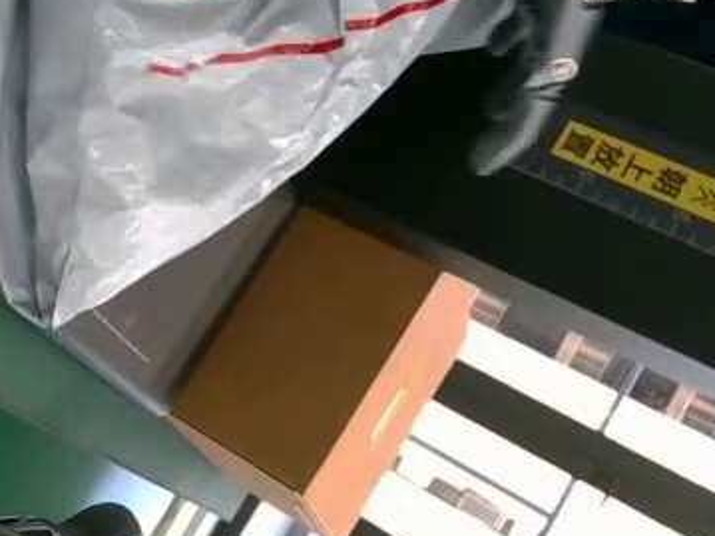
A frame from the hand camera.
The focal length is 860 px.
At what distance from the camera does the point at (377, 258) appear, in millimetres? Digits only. 513
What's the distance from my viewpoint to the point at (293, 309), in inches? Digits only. 20.0
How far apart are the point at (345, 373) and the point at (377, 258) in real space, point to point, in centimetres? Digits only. 7.0
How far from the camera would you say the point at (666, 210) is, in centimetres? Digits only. 45.9
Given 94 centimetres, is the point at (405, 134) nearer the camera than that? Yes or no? yes
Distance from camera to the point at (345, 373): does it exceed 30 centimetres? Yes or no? yes
